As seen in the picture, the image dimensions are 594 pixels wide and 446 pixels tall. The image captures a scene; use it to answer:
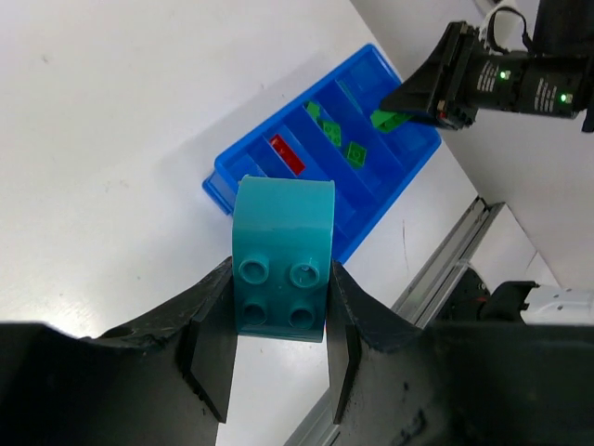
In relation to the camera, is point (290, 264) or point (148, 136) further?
point (148, 136)

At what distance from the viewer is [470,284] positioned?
67.4 cm

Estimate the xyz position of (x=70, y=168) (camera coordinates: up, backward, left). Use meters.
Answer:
(0.066, -0.415, 0.261)

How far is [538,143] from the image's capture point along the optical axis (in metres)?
0.661

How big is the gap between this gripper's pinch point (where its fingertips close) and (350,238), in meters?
0.349

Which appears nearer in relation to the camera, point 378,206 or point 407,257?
point 378,206

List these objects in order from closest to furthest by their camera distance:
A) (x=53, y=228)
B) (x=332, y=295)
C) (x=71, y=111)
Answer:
(x=332, y=295), (x=53, y=228), (x=71, y=111)

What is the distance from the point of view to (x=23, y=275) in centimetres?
37.5

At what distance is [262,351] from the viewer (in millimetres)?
476

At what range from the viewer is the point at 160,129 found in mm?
473

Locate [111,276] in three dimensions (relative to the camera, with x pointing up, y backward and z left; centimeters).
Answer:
(-5.7, -41.3, 21.1)

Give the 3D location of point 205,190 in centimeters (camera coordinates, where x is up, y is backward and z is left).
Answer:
(4.7, -48.1, 12.1)

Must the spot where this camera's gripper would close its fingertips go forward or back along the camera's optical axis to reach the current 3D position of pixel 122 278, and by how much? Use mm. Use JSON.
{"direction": "forward", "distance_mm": 268}

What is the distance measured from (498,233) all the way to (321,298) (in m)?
0.734

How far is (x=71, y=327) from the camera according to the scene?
0.385m

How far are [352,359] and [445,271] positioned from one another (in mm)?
672

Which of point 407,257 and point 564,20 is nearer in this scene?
point 564,20

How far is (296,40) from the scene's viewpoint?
0.610m

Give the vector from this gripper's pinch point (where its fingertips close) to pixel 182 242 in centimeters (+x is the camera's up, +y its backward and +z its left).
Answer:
(-0.3, -30.7, 13.8)

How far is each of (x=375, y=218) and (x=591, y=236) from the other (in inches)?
19.91

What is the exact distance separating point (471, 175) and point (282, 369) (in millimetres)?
593

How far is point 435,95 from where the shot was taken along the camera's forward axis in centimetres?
40.0

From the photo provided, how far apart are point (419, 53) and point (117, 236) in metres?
0.638

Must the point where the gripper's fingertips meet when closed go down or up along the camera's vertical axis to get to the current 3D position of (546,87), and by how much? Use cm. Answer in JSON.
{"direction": "up", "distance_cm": 14.8}

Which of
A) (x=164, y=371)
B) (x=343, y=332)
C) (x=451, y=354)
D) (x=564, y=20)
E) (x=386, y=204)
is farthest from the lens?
(x=386, y=204)

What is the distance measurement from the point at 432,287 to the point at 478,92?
0.382 metres

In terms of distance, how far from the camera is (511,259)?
74.7 cm
